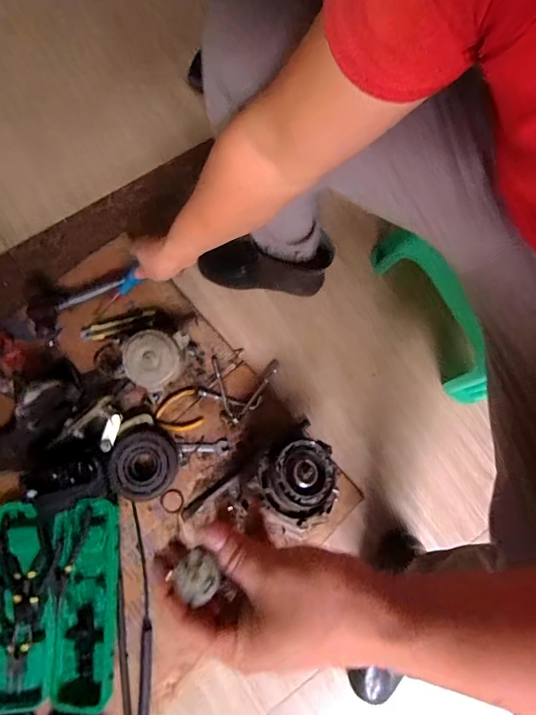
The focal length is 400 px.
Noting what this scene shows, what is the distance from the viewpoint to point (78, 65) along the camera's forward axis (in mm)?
1003

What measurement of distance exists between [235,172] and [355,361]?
50.0 centimetres

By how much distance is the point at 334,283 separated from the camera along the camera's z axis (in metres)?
0.828

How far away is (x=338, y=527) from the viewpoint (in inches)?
28.65

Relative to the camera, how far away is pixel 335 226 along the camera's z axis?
2.685 ft

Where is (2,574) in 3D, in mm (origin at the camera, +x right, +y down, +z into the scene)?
(-438, 353, 713)

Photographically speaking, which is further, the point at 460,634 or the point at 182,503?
the point at 182,503

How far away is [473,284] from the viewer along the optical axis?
0.436 meters

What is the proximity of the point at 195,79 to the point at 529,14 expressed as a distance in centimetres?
89.8

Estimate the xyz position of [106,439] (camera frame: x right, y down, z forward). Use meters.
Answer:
(-0.282, 0.139, 0.728)

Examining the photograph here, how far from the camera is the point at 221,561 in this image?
265 mm

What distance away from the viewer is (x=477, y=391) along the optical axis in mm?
731

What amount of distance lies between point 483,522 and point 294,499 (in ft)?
1.276

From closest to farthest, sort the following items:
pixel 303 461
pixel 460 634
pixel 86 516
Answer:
pixel 460 634
pixel 303 461
pixel 86 516

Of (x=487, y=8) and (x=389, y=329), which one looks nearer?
(x=487, y=8)

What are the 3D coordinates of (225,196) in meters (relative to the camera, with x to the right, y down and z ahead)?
(-0.044, -0.170, 0.405)

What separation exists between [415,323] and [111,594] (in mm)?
732

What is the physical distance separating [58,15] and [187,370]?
39.23 inches

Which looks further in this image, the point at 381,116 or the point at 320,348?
the point at 320,348

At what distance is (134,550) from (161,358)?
32.9cm

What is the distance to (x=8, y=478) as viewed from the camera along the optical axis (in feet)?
2.393

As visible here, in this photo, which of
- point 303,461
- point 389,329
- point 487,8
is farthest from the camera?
point 389,329

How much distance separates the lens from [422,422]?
2.480 feet
